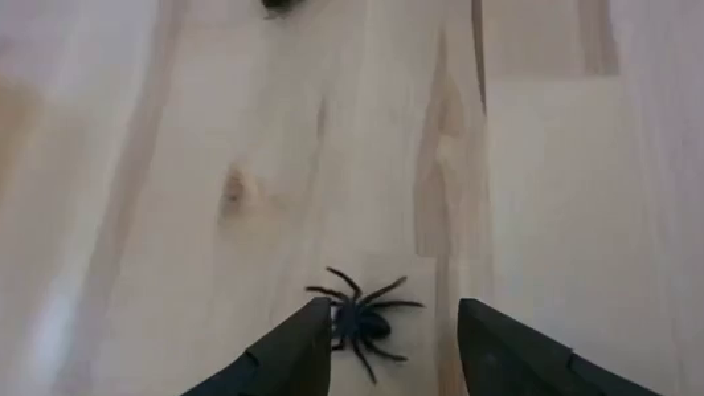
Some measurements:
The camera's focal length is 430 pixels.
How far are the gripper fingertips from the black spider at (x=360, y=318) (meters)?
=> 0.016
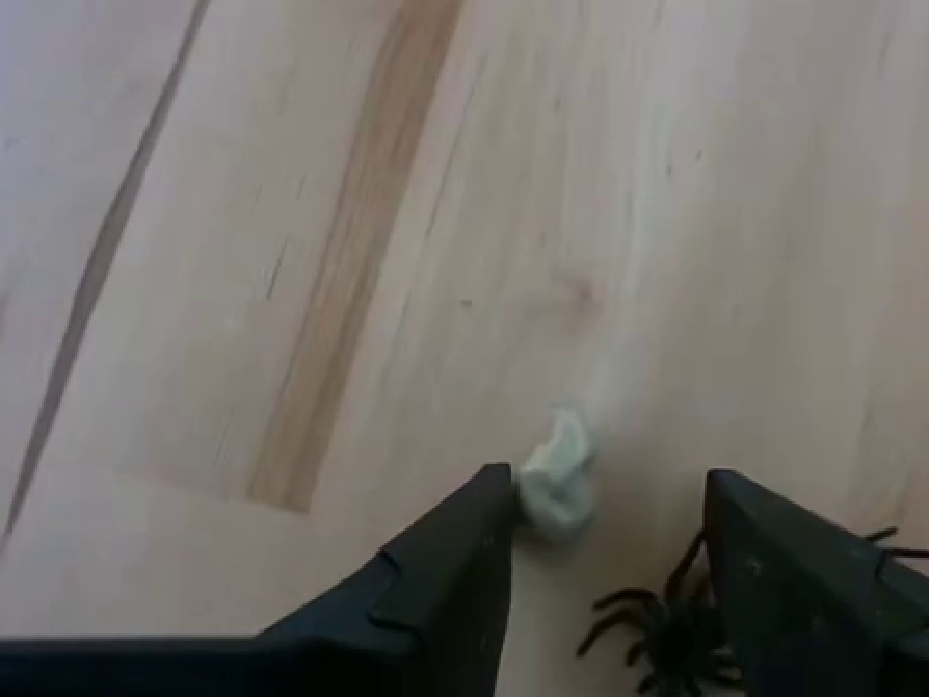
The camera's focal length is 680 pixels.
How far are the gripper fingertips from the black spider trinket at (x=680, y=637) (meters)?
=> 0.026
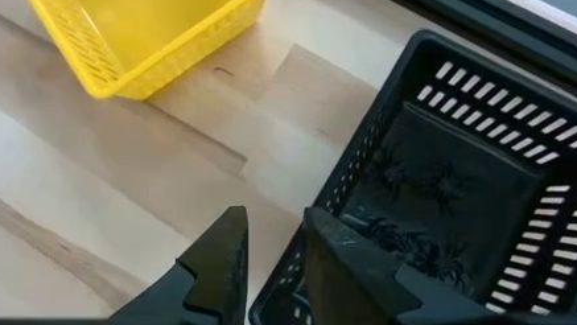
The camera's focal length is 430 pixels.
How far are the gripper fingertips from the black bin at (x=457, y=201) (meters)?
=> 0.160
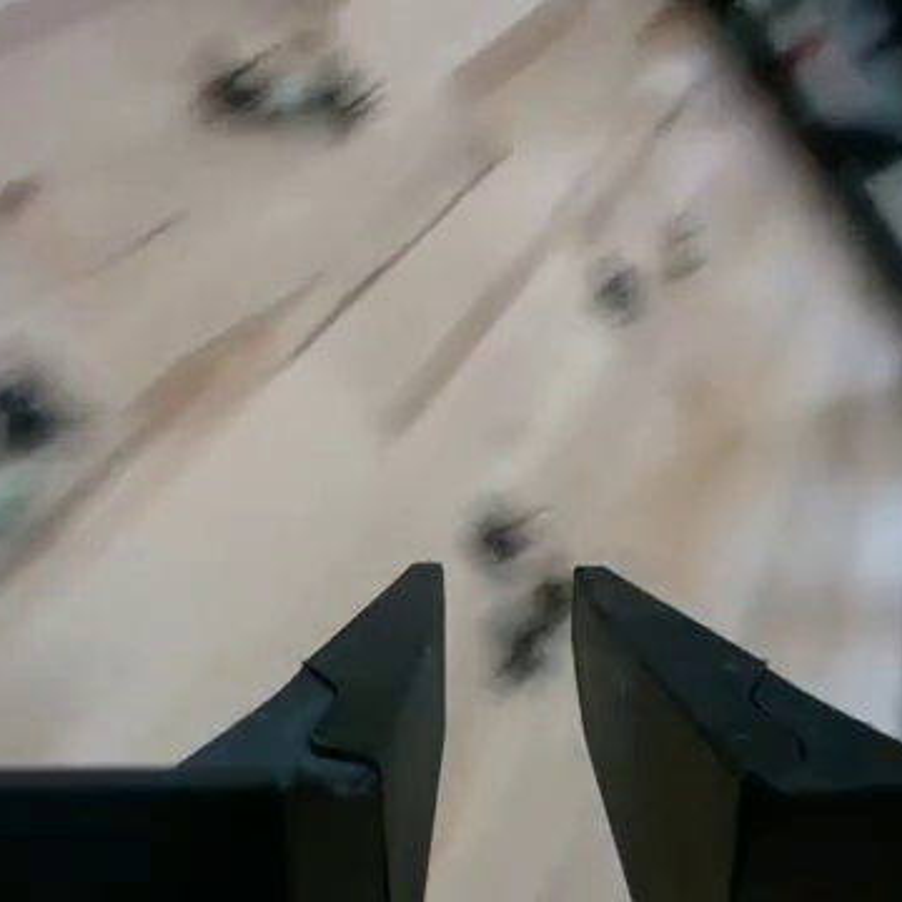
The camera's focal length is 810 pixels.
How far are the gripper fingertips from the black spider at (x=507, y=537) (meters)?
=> 0.181
